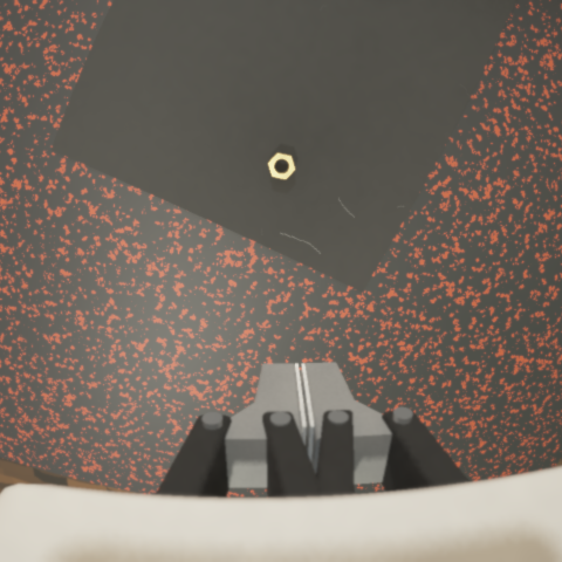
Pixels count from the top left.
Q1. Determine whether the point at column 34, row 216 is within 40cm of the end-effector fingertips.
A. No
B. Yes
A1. B.

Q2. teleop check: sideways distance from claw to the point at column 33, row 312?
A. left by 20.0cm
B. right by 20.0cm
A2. A.

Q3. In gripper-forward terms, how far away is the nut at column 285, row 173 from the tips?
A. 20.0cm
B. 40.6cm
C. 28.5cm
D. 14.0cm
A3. A.

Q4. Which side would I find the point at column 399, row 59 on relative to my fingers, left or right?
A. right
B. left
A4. A.

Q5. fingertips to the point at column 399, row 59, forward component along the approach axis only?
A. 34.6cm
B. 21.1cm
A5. B.

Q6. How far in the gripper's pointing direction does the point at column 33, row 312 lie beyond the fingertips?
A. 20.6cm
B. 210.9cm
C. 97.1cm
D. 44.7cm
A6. A.

